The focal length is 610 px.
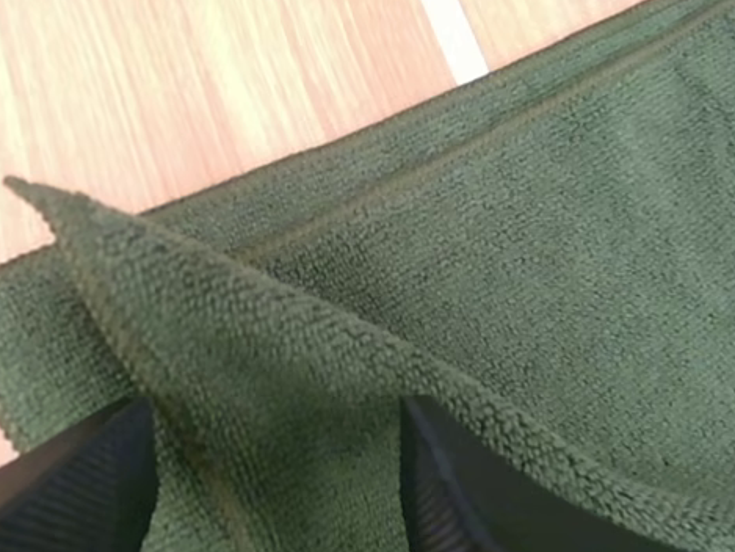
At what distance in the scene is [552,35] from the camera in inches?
7.89

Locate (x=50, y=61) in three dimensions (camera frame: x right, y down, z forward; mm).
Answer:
(-86, -58, 160)

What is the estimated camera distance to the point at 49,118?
6.18 inches

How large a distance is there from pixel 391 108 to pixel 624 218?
7.8cm

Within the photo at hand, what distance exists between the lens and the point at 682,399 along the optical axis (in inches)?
7.09

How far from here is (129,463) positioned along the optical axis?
0.106 meters

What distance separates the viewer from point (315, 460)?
0.132 metres

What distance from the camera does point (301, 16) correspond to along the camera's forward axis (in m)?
0.181

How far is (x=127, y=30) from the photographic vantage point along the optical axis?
16.7cm

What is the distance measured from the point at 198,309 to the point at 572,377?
0.108 m

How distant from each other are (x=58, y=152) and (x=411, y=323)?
0.340 ft

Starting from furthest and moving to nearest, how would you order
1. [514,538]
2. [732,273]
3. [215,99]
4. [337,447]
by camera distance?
[732,273], [215,99], [337,447], [514,538]

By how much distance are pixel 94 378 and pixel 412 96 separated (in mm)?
118

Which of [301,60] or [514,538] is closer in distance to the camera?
[514,538]

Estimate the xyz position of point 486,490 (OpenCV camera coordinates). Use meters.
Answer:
(0.015, 0.027, 0.077)

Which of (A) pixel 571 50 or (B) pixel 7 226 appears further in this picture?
(A) pixel 571 50

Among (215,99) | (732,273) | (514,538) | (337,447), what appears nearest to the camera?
(514,538)

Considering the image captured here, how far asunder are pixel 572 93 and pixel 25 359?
0.558ft

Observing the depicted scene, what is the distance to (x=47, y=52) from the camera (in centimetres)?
16.0

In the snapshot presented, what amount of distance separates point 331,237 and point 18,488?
3.99 inches

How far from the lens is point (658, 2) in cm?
21.0

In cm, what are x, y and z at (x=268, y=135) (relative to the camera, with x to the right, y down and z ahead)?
(-2.8, -4.0, 17.0)
